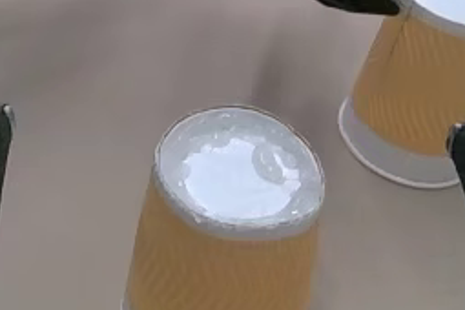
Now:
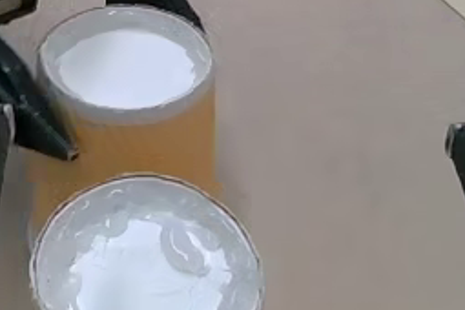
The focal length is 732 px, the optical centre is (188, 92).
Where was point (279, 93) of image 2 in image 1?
[382, 180]
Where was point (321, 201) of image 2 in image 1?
[412, 300]
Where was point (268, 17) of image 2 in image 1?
hidden
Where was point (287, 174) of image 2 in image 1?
[381, 266]
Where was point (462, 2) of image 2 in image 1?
out of view
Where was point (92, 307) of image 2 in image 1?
out of view
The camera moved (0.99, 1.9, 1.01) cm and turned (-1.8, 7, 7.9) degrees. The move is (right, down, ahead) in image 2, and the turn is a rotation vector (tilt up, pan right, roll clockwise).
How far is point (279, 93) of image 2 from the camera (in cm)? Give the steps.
Match in image 1: (382, 180)
Lens distortion: small
Without the rotation = (382, 180) rotated by (1.8, -7, -7.9) degrees = (297, 134)
Shift in y = 134 − 93 = 41 px
Pixels from centre = 134 − 92 = 42 px
Depth = (focal length × move down − pixels from centre × move ahead) ÷ shift = (732 × 1.9 − 42 × 1.01) ÷ 41 = (1390.8 − 42.42) ÷ 41 = 1348.38 ÷ 41 = 32.9 cm
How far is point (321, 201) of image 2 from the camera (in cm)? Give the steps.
Match in image 1: (412, 300)
Lens distortion: small
Without the rotation = (412, 300) rotated by (1.8, -7, -7.9) degrees = (340, 244)
Shift in y = 244 − 201 = 43 px
Pixels from centre = 244 − 92 = 152 px
Depth = (focal length × move down − pixels from centre × move ahead) ÷ shift = (732 × 1.9 − 152 × 1.01) ÷ 43 = (1390.8 − 153.52) ÷ 43 = 1237.28 ÷ 43 = 28.8 cm
